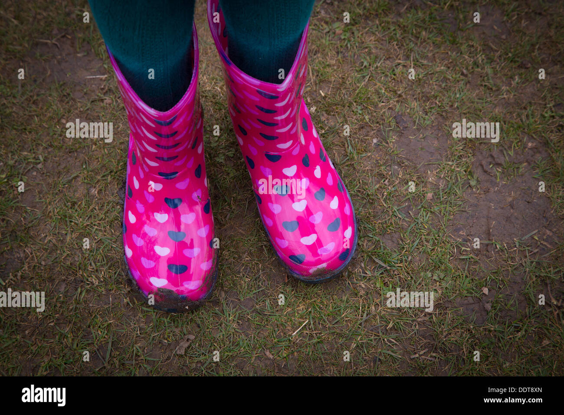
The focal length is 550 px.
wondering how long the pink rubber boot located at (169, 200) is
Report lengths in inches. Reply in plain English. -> The overall length of the pink rubber boot located at (169, 200) works out to 9.4 inches.
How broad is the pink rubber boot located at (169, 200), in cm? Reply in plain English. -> The pink rubber boot located at (169, 200) has a width of 7.1 centimetres.
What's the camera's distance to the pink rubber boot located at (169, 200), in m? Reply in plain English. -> The range from the camera to the pink rubber boot located at (169, 200) is 0.461 metres.
